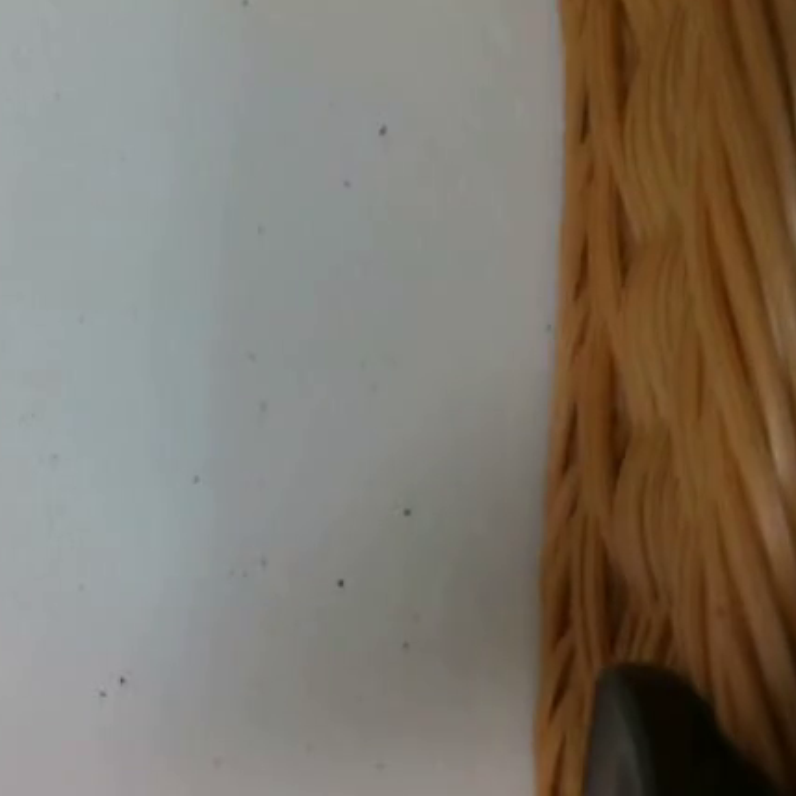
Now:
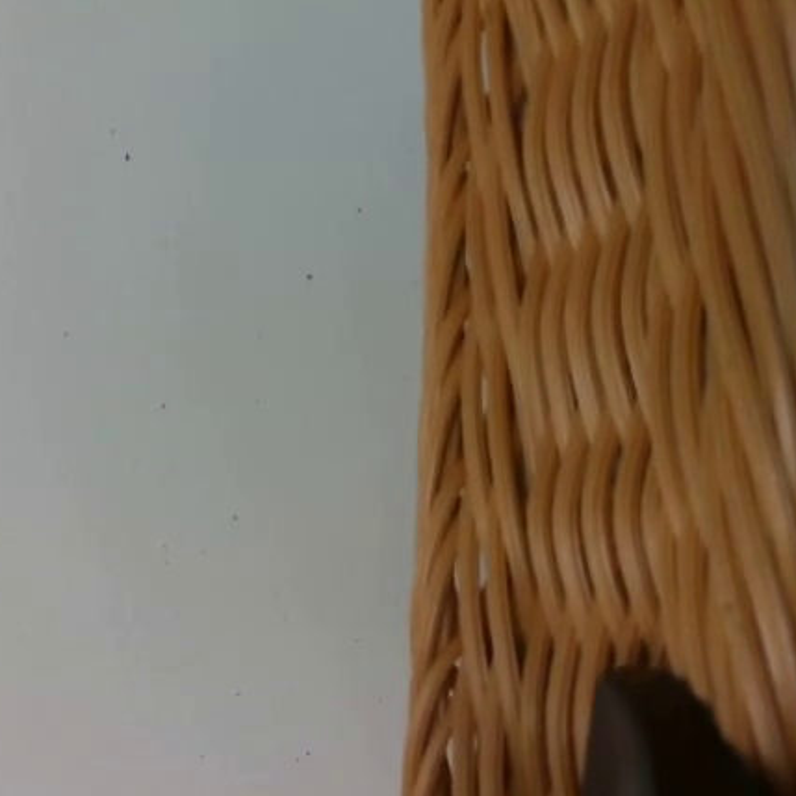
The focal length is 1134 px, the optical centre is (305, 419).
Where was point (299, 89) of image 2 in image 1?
out of view
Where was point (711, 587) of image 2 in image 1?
moved
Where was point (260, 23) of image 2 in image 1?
out of view
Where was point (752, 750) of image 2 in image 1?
on the gripper
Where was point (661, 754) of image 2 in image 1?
on the gripper
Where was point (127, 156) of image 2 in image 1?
out of view
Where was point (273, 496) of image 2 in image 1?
[4, 230]
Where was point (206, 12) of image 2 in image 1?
out of view
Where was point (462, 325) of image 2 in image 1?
moved
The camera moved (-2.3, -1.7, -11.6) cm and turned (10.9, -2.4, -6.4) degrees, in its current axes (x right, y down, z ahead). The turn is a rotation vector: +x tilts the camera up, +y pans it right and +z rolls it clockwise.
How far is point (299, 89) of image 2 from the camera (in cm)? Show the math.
Match in image 1: out of view, so can't triangulate
Depth ≈ 28.6 cm
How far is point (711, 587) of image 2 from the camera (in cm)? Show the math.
Match in image 1: it moved, so can't triangulate
Depth ≈ 11.2 cm
